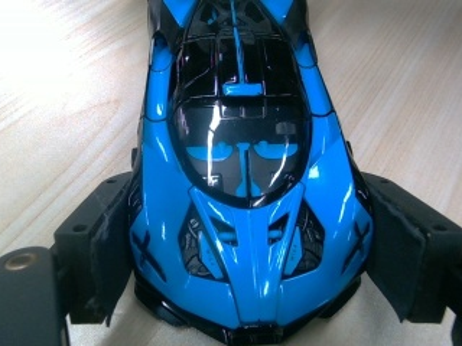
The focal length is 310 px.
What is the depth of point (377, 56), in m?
0.15
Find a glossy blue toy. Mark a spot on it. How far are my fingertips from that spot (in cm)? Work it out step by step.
Where the fingertips would meet: pixel (240, 194), depth ≈ 11.4 cm
Glossy blue toy: pixel (250, 221), depth ≈ 7.5 cm
Ahead = object depth - fingertip depth = 7.5 - 11.4 = -3.9 cm
Right of the fingertips ≈ -0.1 cm
Down from the fingertips ≈ 0.4 cm
Straight-line distance = √(ahead² + right² + down²) = √((-3.9)² + (-0.1)² + 0.4²) = 3.9 cm
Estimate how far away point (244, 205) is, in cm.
7.7
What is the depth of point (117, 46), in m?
0.15
